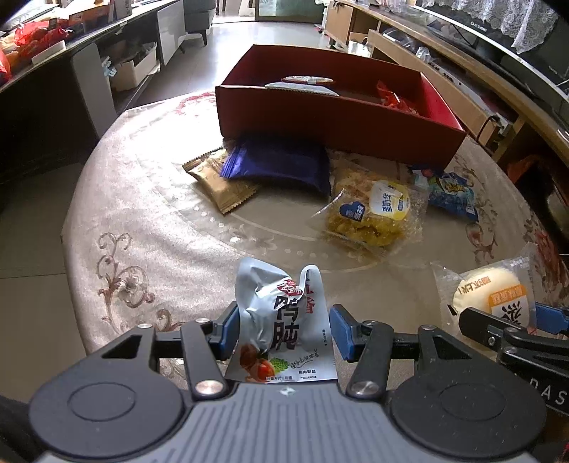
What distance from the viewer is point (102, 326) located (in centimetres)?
16.2

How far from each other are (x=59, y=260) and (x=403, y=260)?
66.2cm

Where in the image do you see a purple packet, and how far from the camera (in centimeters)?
[281,164], 24.2 centimeters

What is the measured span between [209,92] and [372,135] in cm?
24.8

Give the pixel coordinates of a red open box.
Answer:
(338, 121)

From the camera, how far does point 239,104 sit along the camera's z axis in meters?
0.24

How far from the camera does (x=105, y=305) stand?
6.78 inches

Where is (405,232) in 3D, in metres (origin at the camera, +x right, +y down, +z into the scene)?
(0.100, -0.013, 0.209)

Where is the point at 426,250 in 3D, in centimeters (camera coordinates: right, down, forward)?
(13.1, 0.3, 22.3)

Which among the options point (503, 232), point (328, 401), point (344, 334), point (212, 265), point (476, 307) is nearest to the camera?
point (328, 401)

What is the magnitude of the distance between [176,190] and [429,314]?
252 mm

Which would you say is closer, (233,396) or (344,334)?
(233,396)

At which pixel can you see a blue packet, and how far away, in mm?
(452,192), 246 mm

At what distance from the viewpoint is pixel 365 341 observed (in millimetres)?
97

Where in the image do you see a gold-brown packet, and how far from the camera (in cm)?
(221, 182), 23.0 cm

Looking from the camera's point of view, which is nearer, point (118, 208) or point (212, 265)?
point (212, 265)

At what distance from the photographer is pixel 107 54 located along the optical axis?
0.52 metres

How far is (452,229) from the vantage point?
238 mm

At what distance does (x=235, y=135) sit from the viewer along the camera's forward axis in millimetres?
274

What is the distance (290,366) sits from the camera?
0.13m

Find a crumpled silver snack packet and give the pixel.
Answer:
[277,310]

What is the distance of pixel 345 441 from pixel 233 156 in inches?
9.96
